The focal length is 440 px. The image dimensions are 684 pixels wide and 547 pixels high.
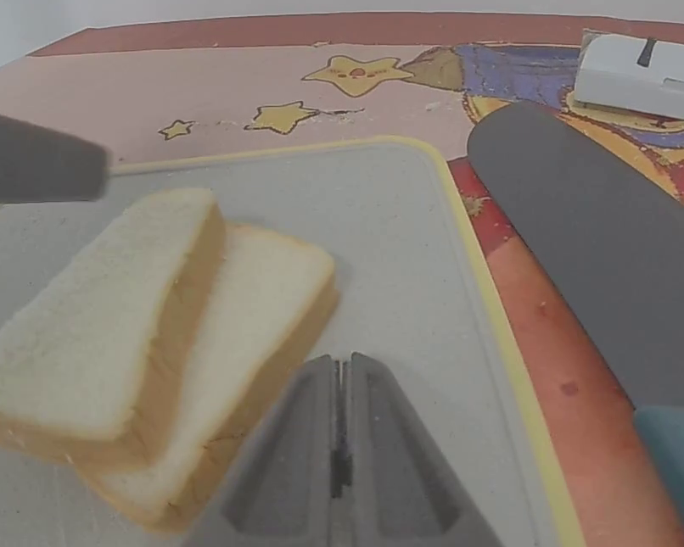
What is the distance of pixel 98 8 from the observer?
0.50 meters

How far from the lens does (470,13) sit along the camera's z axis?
1.091ft

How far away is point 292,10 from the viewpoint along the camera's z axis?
1.299ft

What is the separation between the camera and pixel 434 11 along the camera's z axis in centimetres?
34.4

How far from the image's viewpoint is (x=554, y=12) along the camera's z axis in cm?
30.5

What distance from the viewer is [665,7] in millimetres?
262
